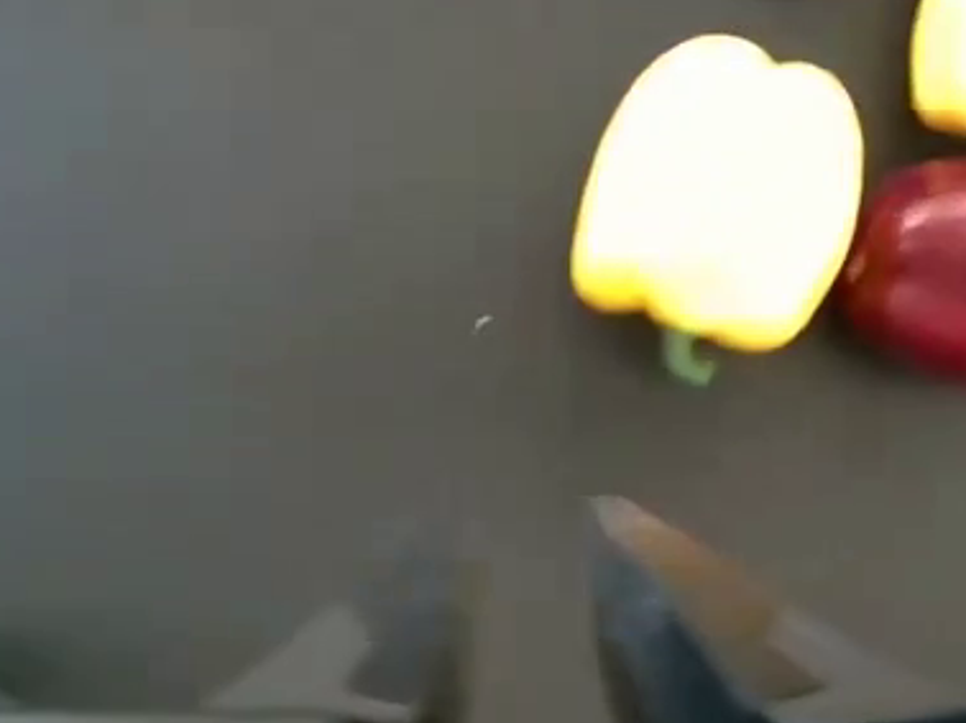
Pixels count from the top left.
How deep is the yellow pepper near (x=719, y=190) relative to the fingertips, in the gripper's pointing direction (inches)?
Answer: 5.3 inches
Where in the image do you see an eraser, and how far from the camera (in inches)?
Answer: This photo doesn't show any eraser.
